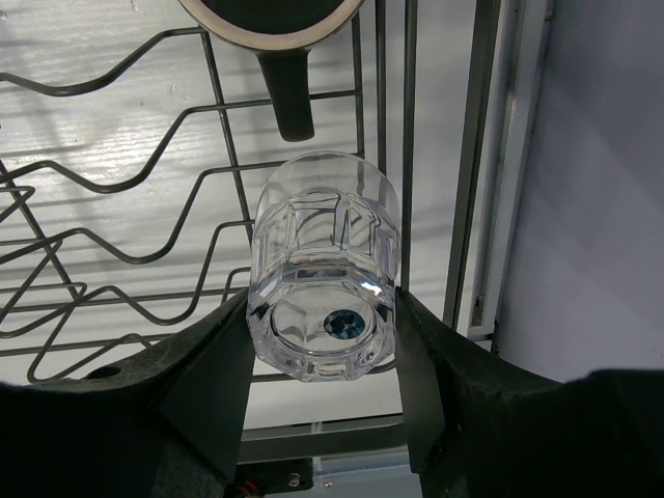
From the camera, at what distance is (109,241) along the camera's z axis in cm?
23.8

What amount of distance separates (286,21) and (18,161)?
0.193m

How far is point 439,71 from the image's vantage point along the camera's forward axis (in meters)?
0.199

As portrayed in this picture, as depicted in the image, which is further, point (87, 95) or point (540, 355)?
point (540, 355)

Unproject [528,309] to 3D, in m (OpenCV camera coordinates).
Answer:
(0.137, 0.045, 0.295)

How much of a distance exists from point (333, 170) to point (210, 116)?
0.086m

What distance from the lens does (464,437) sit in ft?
0.211

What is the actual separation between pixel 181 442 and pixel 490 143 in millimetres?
219

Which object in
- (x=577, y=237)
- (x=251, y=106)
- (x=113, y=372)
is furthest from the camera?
(x=577, y=237)

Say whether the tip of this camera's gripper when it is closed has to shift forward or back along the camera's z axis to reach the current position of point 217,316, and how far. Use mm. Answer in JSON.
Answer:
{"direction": "back", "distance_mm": 35}

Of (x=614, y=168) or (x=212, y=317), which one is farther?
(x=614, y=168)

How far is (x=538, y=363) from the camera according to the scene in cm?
29.8

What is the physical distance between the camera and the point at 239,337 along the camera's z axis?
120 millimetres

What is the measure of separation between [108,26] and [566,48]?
0.223 meters

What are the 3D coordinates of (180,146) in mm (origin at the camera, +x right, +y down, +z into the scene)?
(-82, -52, 209)

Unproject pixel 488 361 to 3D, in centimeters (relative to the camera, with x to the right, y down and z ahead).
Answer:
(3.0, 2.3, 8.3)

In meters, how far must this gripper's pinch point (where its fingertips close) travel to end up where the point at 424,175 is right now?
0.112

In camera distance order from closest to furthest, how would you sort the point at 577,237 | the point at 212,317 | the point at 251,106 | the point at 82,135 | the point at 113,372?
the point at 113,372 → the point at 212,317 → the point at 251,106 → the point at 82,135 → the point at 577,237

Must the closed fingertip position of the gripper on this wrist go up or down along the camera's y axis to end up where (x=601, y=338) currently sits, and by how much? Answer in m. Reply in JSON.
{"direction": "down", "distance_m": 0.032}

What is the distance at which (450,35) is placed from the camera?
19.0cm

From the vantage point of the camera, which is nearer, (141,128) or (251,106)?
(251,106)

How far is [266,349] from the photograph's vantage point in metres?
0.130

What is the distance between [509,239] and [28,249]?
301 mm

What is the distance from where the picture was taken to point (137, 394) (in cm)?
6.2

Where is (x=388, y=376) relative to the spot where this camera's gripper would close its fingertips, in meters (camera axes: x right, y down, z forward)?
(0.044, 0.085, 0.179)

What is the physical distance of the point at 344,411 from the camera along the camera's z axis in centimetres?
35.3

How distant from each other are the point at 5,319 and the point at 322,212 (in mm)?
259
